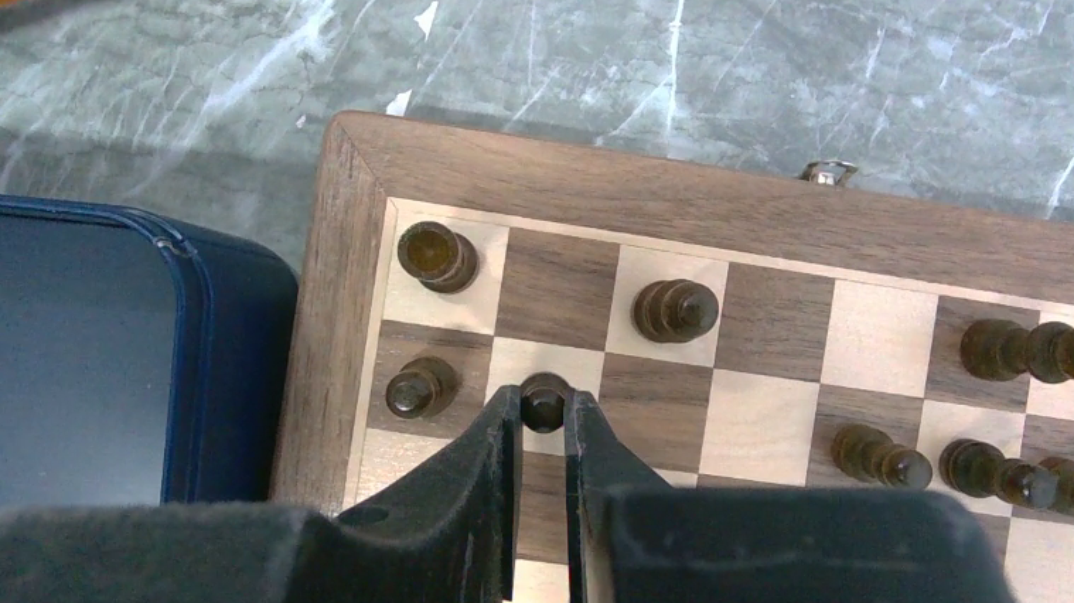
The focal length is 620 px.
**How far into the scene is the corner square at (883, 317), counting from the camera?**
about 17.3 cm

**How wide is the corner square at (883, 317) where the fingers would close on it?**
about 3.0 cm

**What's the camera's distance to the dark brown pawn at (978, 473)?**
about 16.3 cm

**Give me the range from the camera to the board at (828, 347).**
about 17.2 cm

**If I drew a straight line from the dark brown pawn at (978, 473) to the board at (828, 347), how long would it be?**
about 5.1 cm

